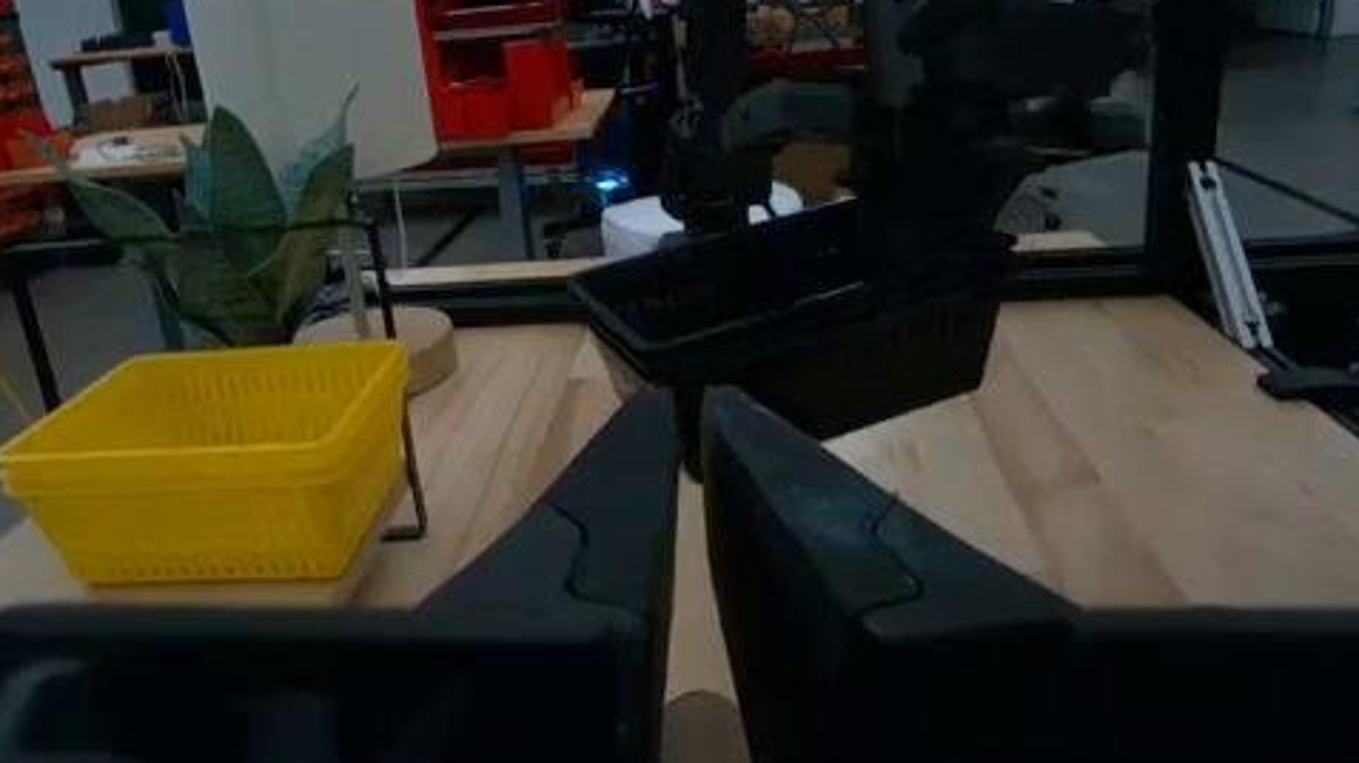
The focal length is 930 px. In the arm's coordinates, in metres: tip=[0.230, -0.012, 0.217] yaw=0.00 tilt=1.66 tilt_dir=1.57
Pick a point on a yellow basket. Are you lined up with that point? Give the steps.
Yellow basket: at (215, 456)
Where the gripper would land, going straight down: below the image
Error right in the image ≈ -0.186 m
Error up in the image ≈ 0.245 m
Image right, in the arm's axes = (cos(yaw), sin(yaw)) = (cos(0.00), sin(0.00)) = (1.000, 0.000)
Image up, in the arm's axes = (-sin(yaw), cos(yaw)) = (0.000, 1.000)
Move = error right * image right + error up * image up = -0.186 * (1.000, 0.000) + 0.245 * (0.000, 1.000) = (-0.186, 0.245) m
New position = tip + move = (0.230, -0.012) + (-0.186, 0.245) = (0.044, 0.233) m
Distance to move = sqrt((-0.186)^2 + 0.245^2) = 0.308 m
Lined up (within 0.02 m)? 0.308 >= 0.02, so no
